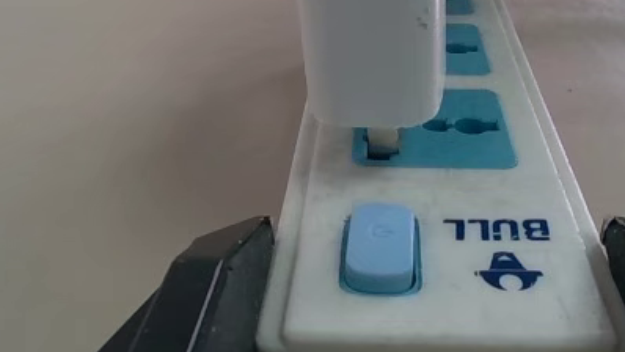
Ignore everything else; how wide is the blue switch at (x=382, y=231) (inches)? Close to 0.5 in.
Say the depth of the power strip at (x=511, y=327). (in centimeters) Around 8.6 cm.
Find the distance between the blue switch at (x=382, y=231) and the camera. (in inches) Somewhere near 3.9 in.
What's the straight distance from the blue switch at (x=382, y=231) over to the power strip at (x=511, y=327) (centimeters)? That's roughly 2.5 cm.
